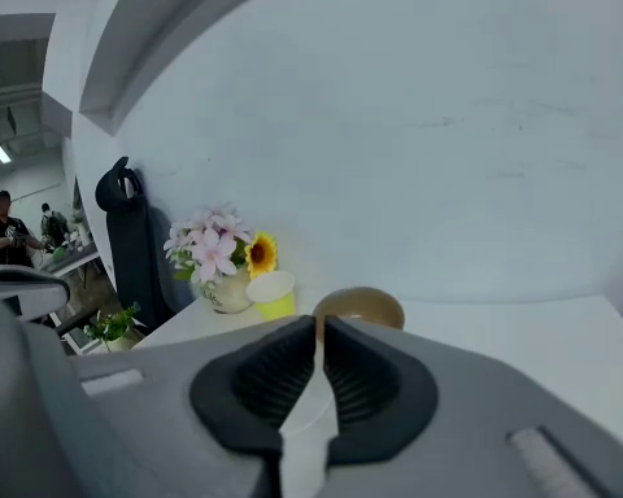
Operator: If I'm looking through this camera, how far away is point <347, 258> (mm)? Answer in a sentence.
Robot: From the viewpoint of this photo, point <347, 258> is 327 millimetres away.
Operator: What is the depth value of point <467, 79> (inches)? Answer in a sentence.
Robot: Point <467, 79> has a depth from the camera of 5.4 inches.
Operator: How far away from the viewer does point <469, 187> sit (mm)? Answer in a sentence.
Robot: The depth of point <469, 187> is 198 millimetres.
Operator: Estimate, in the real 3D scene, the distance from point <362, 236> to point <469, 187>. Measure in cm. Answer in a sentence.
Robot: As the crow flies, point <362, 236> to point <469, 187> is 16.6 centimetres.
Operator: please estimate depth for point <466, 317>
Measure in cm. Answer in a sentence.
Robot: The camera sees point <466, 317> at a depth of 23.7 centimetres.
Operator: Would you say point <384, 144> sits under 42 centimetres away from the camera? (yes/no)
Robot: yes
